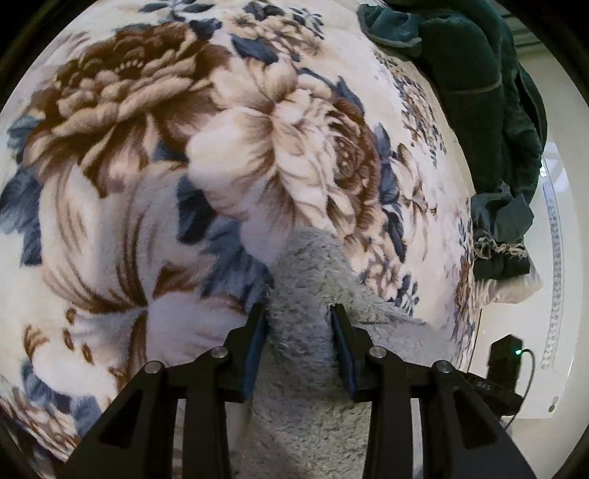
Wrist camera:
Between the floral blanket seen at [155, 155] and the point at [397, 269], what's closest to the camera?
Pretty sure it's the floral blanket seen at [155, 155].

Say how far the point at [335, 218] is from the floral blanket seen at [155, 155]. Answer in centimeters.
About 12.5 centimetres apart.

From this vantage point, how far off is the point at [328, 343] in centimeters?
I'd estimate 10.4 centimetres.

Check whether the point at [485, 239] lies at a greater depth than the point at [251, 212]. (Y/N)
Y.

Of the point at [335, 218] and the point at [132, 238], which one is farther from the camera?
It would be the point at [335, 218].

I need the actual distance from the point at [485, 239] to the point at [397, 269], not the on-screen one. Answer in centimeters.
I get 41.1 centimetres.

